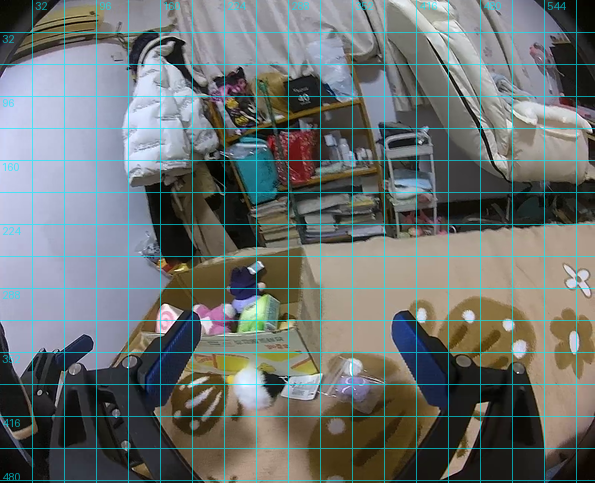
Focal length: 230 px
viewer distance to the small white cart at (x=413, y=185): 852 mm.
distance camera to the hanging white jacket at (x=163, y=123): 727 mm.
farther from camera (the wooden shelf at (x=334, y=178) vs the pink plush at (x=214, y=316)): The wooden shelf.
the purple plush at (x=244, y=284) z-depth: 334 mm.
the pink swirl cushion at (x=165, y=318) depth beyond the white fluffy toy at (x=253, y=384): 48 mm.
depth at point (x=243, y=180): 1080 mm.
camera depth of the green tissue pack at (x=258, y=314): 272 mm.
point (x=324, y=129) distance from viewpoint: 1146 mm.
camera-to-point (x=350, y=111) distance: 1061 mm.
